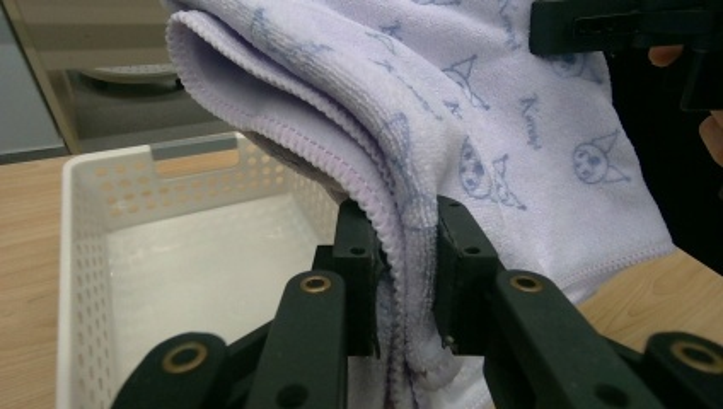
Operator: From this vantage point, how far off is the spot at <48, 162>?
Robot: 42.5 cm
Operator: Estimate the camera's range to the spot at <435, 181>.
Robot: 9.4 cm
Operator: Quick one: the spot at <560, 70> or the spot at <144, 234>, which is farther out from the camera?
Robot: the spot at <144, 234>
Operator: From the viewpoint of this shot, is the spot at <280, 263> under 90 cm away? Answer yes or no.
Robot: yes
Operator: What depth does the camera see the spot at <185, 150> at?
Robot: 35.8 cm
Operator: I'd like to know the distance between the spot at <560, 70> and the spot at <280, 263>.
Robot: 28.3 cm
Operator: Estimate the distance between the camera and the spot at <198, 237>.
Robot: 37.2 cm
